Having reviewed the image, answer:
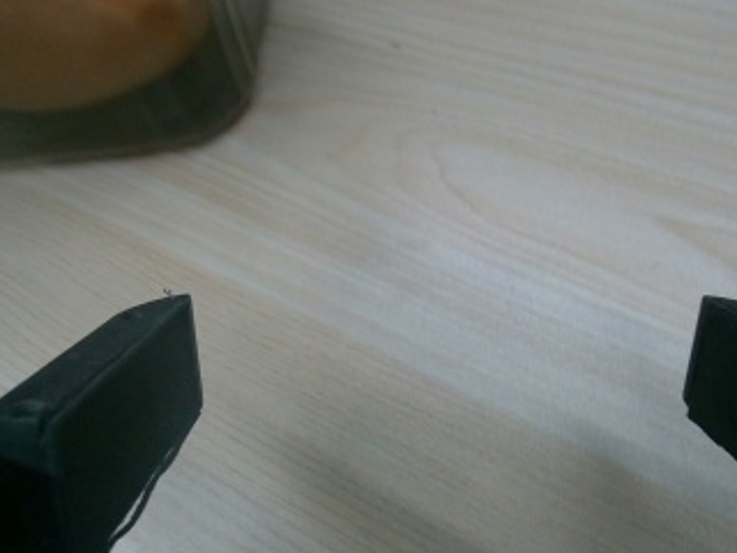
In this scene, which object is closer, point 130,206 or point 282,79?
point 130,206

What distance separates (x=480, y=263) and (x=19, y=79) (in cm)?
14.2

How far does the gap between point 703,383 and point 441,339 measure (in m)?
0.062

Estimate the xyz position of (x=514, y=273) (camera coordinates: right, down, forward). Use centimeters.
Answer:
(4.0, -0.1, 13.5)

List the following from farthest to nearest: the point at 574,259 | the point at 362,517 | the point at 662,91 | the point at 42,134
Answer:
the point at 42,134 → the point at 662,91 → the point at 574,259 → the point at 362,517

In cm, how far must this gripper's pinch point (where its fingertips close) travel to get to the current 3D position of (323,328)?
3.6

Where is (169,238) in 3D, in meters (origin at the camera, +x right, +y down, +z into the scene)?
(-0.061, -0.012, 0.157)

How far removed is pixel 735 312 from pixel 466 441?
0.063 metres

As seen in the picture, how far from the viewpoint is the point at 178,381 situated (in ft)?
0.257

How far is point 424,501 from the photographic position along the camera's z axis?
4.34 inches

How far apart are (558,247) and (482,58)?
8.3cm

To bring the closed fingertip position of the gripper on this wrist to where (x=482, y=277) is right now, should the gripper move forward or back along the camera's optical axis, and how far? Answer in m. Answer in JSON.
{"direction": "forward", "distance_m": 0.024}

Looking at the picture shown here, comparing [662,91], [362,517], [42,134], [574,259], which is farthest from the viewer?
[42,134]

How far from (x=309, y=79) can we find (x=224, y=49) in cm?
3.1

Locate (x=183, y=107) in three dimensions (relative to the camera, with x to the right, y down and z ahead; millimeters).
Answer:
(-62, -57, 171)

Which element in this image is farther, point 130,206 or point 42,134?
point 42,134

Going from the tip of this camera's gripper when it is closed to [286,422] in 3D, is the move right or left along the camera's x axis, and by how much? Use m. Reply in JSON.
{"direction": "left", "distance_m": 0.035}

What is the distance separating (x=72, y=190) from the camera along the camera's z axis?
0.566 feet

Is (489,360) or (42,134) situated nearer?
(489,360)

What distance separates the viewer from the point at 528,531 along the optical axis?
104mm

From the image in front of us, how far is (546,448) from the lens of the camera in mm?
112

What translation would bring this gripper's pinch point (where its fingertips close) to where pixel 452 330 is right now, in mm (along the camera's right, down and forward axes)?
(7, 8, 17)

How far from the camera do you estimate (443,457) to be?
114 millimetres

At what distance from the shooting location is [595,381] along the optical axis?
0.117 metres

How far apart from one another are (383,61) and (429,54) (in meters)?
0.017

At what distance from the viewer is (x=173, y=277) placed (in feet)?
0.490

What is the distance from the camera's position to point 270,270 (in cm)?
14.6
